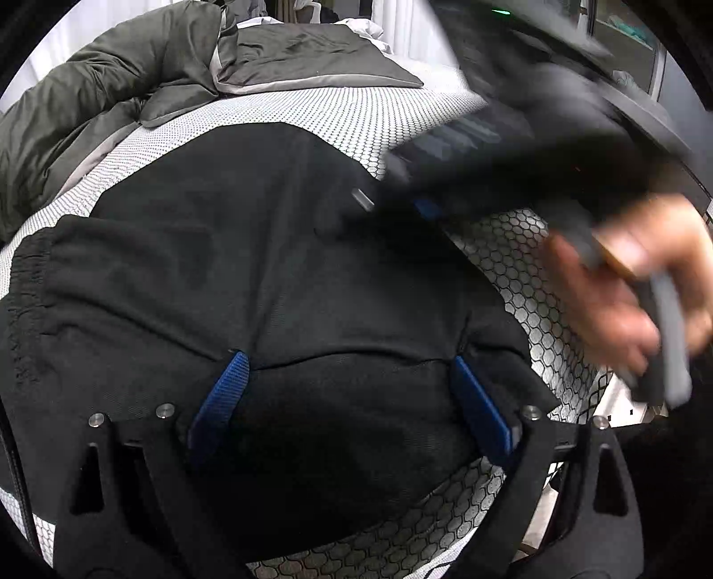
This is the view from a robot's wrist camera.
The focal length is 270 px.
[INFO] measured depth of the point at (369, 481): 0.084 metres
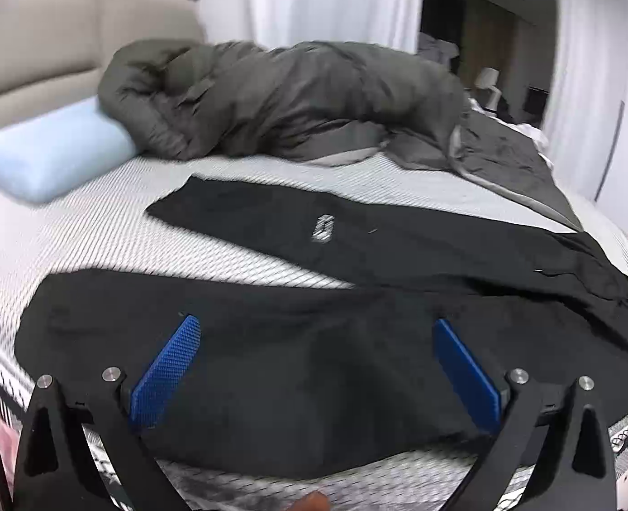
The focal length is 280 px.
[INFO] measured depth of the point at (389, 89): 0.659 metres
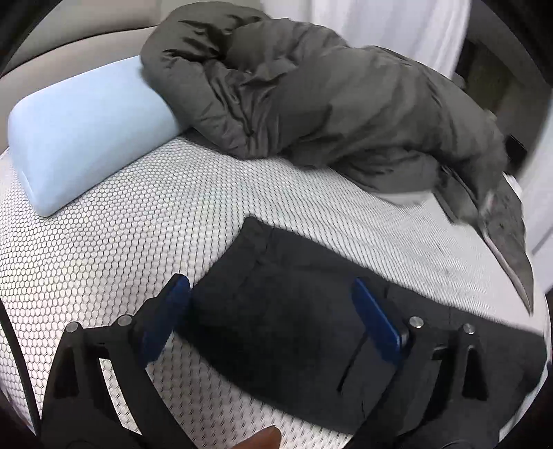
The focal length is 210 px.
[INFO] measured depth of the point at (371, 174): 0.389 metres
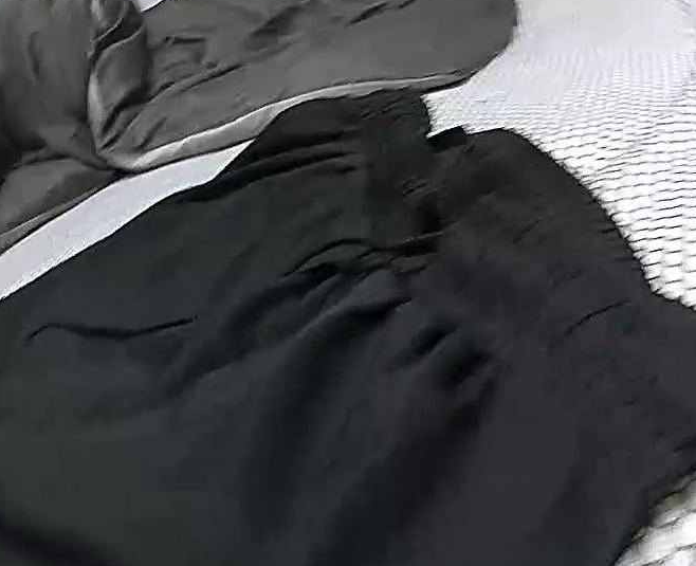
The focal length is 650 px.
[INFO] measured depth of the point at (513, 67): 0.576 metres
